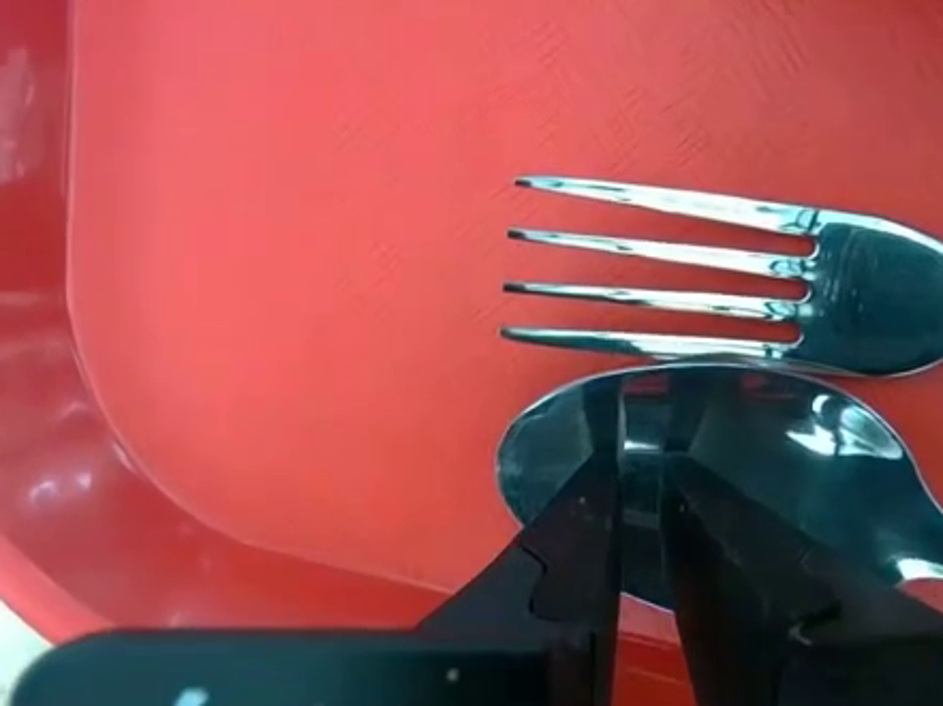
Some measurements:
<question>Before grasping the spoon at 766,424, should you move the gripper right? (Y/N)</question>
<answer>Y.</answer>
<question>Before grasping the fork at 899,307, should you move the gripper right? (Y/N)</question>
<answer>Y.</answer>
